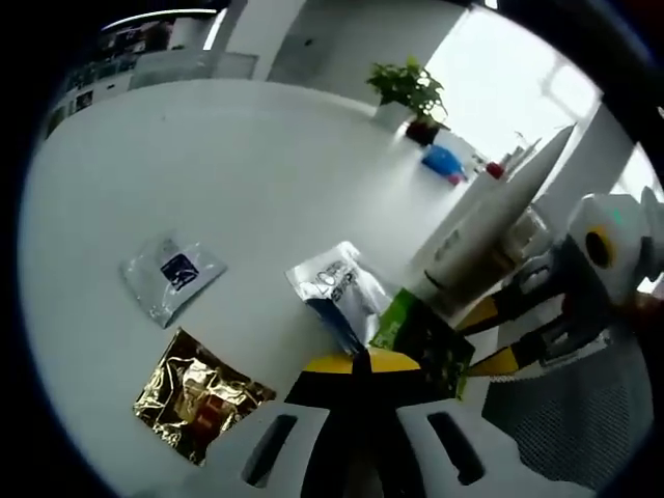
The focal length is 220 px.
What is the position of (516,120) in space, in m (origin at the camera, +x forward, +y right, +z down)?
(1.384, 1.566, -1.298)

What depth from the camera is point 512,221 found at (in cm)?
11.1

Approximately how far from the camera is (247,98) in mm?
424

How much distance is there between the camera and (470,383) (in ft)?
0.477

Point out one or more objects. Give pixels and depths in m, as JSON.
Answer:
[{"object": "tall white plastic tube", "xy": [488, 223], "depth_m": 0.120}]

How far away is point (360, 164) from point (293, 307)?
0.290 meters

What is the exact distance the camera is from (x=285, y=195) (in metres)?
0.207

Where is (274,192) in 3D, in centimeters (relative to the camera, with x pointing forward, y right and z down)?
(20.3, -7.9, -6.3)

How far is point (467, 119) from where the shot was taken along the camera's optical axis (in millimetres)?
1645

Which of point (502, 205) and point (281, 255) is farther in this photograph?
point (281, 255)

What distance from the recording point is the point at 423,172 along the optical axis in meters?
0.507

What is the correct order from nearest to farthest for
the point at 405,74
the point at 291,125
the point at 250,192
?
the point at 250,192
the point at 291,125
the point at 405,74

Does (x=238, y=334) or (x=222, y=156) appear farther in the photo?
(x=222, y=156)

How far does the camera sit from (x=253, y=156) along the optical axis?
0.770 ft

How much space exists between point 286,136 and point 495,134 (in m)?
2.176

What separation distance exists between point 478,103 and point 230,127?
2.263 meters

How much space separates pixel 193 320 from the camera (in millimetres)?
97

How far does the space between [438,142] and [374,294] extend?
1.965 ft
